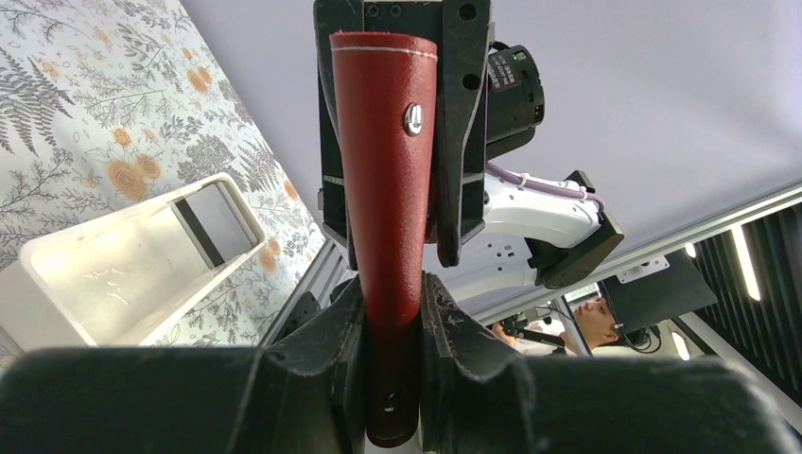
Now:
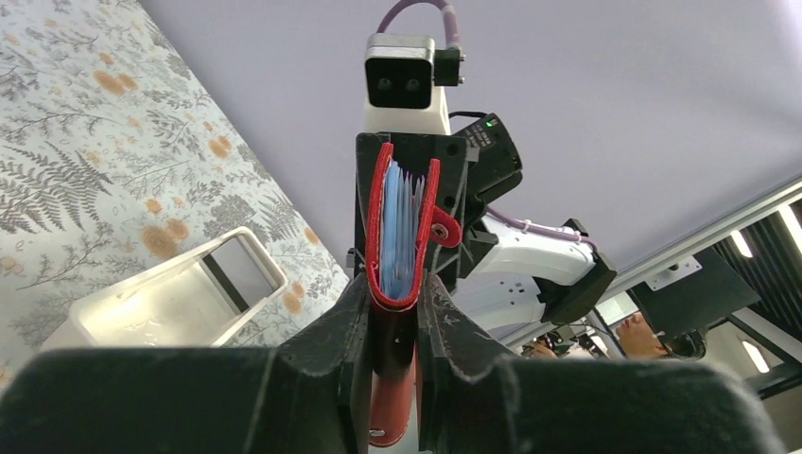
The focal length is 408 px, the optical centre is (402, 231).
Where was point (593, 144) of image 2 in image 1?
[592, 132]
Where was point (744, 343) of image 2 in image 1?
[675, 335]
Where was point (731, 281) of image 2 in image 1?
[695, 282]
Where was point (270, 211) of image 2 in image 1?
[250, 158]
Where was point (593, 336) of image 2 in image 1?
[555, 320]
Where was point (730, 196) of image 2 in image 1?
[712, 201]
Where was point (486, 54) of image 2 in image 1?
[500, 20]
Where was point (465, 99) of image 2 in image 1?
hidden
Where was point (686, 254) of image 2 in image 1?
[659, 254]
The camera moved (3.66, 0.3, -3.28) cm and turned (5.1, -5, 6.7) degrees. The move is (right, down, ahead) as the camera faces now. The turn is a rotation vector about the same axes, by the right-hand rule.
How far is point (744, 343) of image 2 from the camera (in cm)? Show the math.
Same point in image 1: (675, 335)
Lens distortion: small
Corrected for the turn = (675, 335) rotated by (-5.1, 5, -6.7) degrees = (751, 345)
Shift in x = 751 − 744 = 7 px, too small to triangulate
Depth by eye ≈ 416.7 cm
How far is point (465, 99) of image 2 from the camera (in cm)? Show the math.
Same point in image 1: hidden, so can't triangulate
Depth by eye ≈ 77.4 cm
